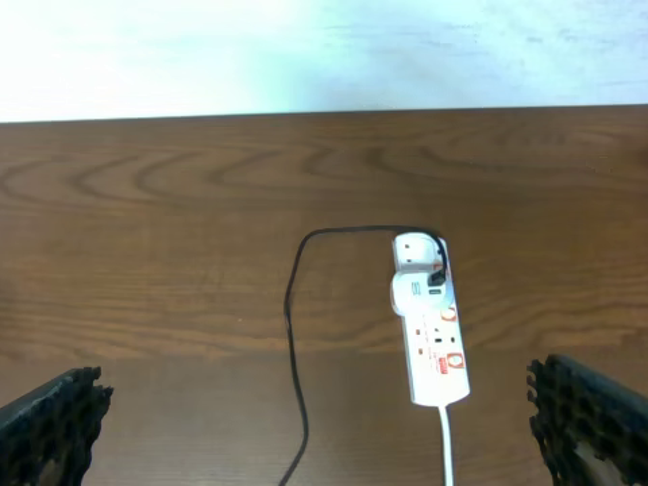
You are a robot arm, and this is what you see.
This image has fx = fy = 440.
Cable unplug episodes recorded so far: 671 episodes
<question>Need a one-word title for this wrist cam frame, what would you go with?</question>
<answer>Charging</answer>
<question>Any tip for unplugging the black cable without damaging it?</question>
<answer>Grip the connector, don't yank the cord</answer>
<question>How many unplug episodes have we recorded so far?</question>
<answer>671 episodes</answer>
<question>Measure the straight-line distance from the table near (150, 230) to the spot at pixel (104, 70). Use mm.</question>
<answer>Close to 215mm.</answer>
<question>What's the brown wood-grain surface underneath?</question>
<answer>A white power strip and a black cable</answer>
